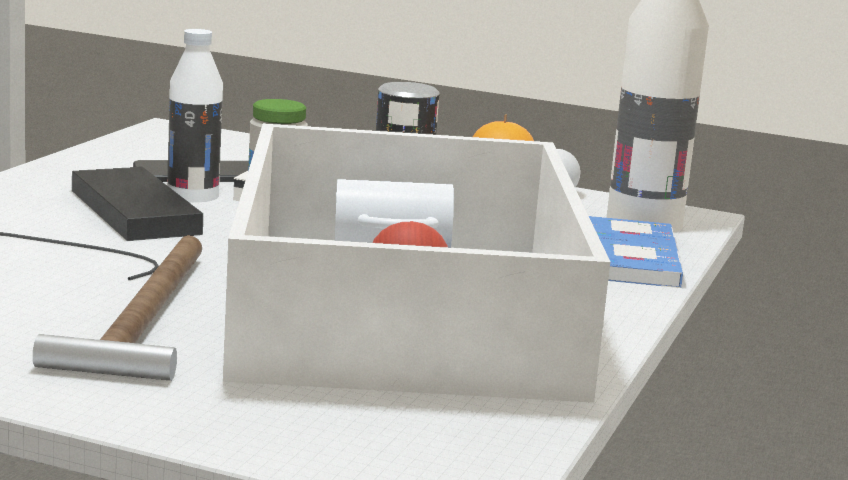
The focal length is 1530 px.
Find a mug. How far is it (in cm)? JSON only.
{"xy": [390, 207], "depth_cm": 148.1}
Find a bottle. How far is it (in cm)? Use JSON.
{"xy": [195, 121], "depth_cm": 168.1}
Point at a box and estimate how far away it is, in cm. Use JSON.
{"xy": [137, 203], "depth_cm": 160.2}
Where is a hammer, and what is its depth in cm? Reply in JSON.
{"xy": [126, 329], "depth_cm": 125.6}
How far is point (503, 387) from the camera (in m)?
1.24
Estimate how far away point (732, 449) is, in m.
3.06
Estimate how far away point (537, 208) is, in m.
1.59
